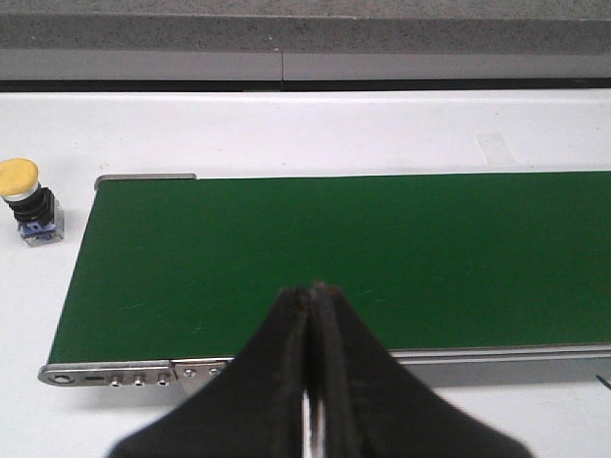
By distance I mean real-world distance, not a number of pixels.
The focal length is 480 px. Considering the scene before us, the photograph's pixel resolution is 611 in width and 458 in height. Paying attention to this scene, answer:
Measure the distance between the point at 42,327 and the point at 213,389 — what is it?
1.212 feet

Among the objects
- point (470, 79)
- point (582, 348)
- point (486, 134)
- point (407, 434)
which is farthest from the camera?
point (470, 79)

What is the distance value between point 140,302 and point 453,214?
0.775 feet

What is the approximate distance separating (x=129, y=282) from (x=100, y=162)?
20.5 cm

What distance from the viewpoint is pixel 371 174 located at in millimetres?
489

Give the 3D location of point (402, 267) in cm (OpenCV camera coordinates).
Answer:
(6.9, 2.7, 34.3)

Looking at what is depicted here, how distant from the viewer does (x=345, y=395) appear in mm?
71

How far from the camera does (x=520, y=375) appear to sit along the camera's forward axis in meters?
0.37

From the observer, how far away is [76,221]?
0.44 meters

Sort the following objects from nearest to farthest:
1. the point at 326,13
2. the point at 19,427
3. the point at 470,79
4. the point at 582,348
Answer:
the point at 582,348 → the point at 19,427 → the point at 326,13 → the point at 470,79

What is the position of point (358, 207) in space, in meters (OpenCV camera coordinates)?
(0.041, -0.017, 0.373)

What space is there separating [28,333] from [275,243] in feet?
0.68

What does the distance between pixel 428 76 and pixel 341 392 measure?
54.7 centimetres

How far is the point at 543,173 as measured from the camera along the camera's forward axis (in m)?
0.40

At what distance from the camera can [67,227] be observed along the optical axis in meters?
0.44

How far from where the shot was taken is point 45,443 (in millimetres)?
335

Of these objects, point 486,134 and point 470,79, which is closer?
point 486,134

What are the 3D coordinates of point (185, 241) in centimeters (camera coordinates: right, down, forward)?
(-8.7, 0.9, 35.2)

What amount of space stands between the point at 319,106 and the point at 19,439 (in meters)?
0.41

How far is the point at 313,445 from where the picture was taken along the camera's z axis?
0.338 ft

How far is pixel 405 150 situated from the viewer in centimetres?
51.0

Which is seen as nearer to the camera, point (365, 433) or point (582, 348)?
point (365, 433)
